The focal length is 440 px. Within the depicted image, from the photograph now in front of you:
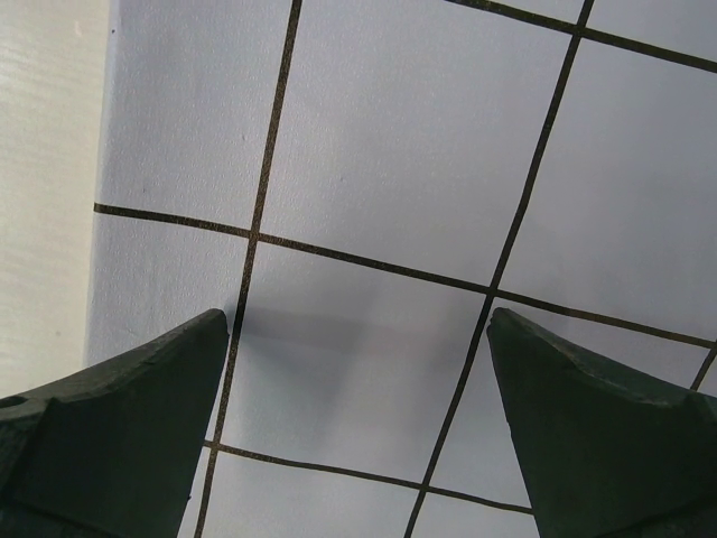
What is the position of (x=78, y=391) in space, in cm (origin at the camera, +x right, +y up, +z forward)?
(-5.2, -2.3, 8.0)

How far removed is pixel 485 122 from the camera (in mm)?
138

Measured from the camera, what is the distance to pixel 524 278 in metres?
0.151

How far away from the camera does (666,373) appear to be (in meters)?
0.159

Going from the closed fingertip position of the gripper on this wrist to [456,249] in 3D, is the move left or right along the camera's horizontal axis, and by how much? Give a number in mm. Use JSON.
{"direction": "right", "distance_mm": 34}

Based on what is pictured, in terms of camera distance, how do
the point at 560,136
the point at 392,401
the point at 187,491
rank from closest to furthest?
1. the point at 187,491
2. the point at 560,136
3. the point at 392,401

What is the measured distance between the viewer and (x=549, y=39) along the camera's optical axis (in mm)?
131

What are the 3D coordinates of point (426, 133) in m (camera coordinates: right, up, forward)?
(0.020, 0.043, 0.139)

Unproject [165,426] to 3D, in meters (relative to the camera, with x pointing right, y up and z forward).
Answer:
(-0.046, -0.037, 0.102)

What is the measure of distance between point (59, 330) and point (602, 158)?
0.198 meters

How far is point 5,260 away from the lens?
6.04 inches

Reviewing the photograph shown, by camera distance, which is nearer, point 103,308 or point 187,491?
point 187,491

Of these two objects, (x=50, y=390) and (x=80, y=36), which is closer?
(x=50, y=390)

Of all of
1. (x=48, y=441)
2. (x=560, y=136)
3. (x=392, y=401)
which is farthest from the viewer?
(x=392, y=401)

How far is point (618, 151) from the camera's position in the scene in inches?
5.47

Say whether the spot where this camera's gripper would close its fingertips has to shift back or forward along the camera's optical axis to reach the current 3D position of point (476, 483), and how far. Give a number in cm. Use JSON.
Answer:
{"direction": "forward", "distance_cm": 2.4}

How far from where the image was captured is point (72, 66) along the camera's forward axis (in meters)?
0.136

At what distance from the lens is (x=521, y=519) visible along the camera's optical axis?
0.178 m

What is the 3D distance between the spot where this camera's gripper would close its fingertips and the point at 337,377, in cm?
2.7

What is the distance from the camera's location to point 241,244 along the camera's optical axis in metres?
0.150

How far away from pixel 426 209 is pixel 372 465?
4.04 inches

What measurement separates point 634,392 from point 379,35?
0.380 feet

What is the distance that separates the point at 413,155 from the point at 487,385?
88 millimetres

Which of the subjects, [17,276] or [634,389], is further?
[17,276]

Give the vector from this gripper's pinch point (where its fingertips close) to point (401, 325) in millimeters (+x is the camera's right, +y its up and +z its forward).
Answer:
(16, -3, 7)

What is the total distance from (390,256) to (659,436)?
9.6cm

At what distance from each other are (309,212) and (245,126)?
3.4cm
